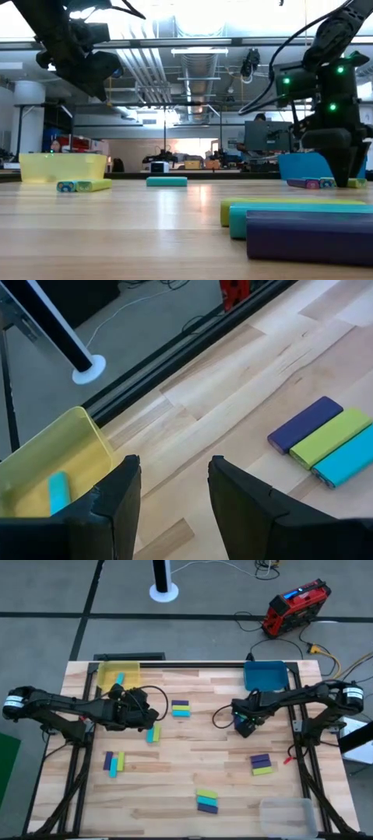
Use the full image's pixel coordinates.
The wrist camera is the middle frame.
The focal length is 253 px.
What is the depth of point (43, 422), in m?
1.853
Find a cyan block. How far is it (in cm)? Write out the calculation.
Location: (58, 491)
Opposite edges: (49, 494), (69, 492)
Size in pixels = sqrt((69 - 49)^2 + (494 - 492)^2) = 20 px
Actual size: about 2.7 cm
Depth = focal length * actual size / size in pixels = 253 * 2.7 / 20 = 34.2 cm
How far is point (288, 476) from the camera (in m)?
0.252
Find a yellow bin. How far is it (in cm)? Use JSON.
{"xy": [26, 474], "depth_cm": 35.7}
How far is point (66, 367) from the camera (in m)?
2.113
